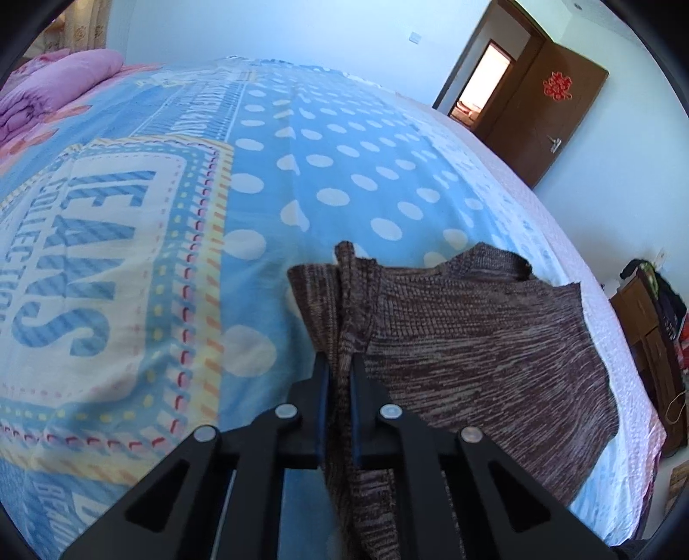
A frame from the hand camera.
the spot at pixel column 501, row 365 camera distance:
0.166 metres.
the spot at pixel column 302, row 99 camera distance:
0.395 metres.
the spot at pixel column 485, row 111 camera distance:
2.025 metres.
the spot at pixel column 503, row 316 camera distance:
0.197 metres.
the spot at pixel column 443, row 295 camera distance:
0.188 metres.
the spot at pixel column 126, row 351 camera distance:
0.103 metres.
